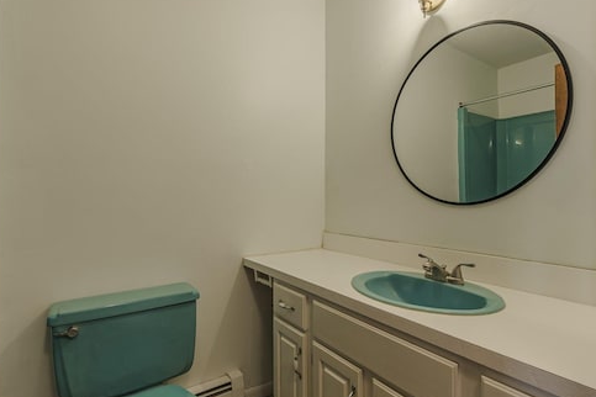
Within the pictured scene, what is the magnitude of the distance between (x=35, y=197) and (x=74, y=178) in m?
0.16

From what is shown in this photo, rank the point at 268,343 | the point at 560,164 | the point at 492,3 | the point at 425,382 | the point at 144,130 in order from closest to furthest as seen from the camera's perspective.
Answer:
the point at 425,382
the point at 560,164
the point at 492,3
the point at 144,130
the point at 268,343

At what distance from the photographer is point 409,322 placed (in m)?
0.85

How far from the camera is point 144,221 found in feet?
4.82

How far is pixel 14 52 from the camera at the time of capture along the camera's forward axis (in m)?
1.23

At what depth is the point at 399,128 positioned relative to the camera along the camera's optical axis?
1599 mm

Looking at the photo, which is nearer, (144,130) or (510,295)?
(510,295)

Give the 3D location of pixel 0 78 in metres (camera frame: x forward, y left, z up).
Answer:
(1.21, 1.14, 0.46)

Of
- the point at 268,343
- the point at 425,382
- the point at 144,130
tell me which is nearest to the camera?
the point at 425,382

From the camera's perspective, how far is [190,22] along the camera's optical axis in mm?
1599

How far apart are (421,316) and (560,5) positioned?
3.75ft

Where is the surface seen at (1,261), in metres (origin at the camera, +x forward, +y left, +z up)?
(1.20, 1.15, -0.25)

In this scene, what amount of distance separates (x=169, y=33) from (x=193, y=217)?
3.00ft

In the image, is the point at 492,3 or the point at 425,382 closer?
the point at 425,382

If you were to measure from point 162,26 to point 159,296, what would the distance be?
50.3 inches

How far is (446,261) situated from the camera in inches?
53.2

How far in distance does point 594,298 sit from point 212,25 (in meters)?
1.98

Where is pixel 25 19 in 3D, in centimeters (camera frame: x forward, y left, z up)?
(125, 108, 71)

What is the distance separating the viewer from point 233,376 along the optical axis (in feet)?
5.40

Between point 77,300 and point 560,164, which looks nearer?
point 560,164

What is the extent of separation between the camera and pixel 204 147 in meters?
1.62

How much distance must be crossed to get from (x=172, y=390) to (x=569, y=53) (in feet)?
6.20

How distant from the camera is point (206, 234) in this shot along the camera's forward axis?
163 centimetres
